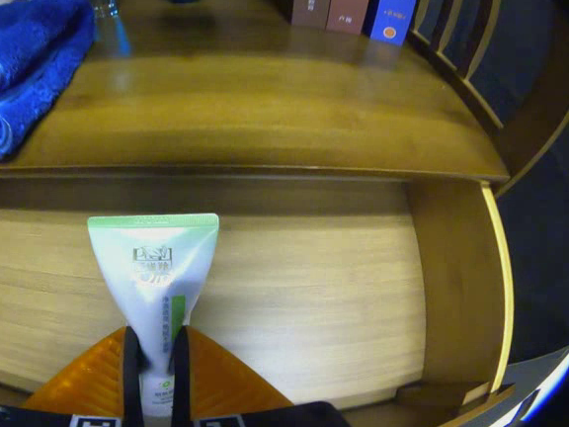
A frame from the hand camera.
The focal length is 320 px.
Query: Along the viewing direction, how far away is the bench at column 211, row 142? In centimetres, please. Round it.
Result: I'd say 17cm.
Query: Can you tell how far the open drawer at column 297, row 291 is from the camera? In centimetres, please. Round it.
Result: I'd say 27cm.
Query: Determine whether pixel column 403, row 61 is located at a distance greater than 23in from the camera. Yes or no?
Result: no
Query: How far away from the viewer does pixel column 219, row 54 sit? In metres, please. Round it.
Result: Around 0.22m.
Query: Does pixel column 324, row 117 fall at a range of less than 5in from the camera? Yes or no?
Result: no
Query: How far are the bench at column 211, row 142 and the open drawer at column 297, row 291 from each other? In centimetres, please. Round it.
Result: Close to 16cm.
